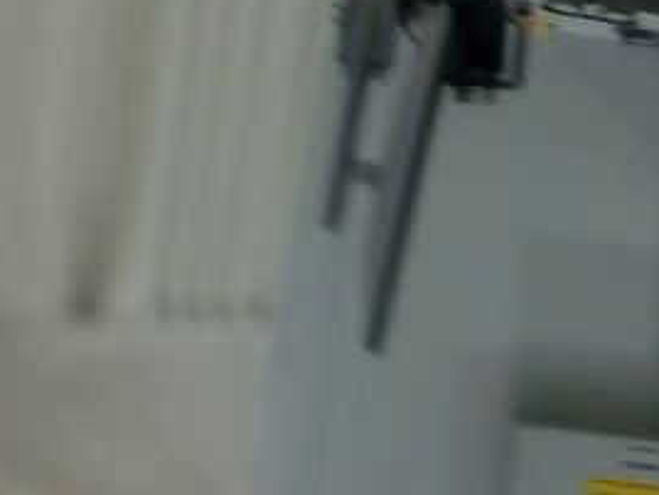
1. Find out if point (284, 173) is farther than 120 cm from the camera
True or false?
False.
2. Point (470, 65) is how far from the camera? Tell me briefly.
About 138 cm from the camera.
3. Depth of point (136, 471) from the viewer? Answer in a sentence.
It's about 63 cm away.
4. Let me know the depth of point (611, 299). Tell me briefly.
160 cm.
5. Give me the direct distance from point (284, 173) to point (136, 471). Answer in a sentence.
That's roughly 14 cm.
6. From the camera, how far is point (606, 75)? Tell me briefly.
Roughly 160 cm.
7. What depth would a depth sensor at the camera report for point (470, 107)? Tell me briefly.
Somewhere near 160 cm.
